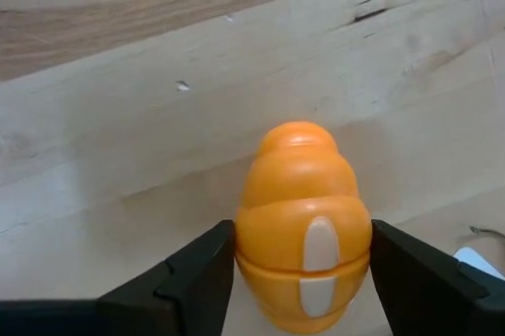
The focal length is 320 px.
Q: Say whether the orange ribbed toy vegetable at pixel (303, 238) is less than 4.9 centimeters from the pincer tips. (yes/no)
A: yes
